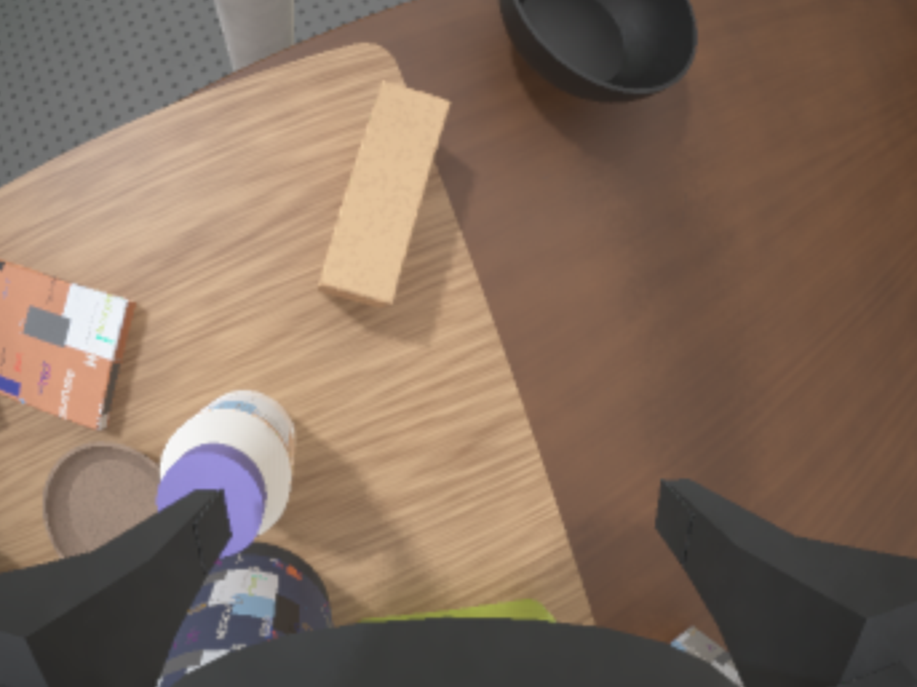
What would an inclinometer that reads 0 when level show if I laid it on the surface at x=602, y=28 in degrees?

1

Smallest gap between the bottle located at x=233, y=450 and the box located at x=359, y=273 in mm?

48

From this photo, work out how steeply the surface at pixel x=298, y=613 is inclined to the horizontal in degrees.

90

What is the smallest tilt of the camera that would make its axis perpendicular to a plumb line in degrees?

75

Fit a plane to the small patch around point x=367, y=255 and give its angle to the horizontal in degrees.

0

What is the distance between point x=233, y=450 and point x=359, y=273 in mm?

75

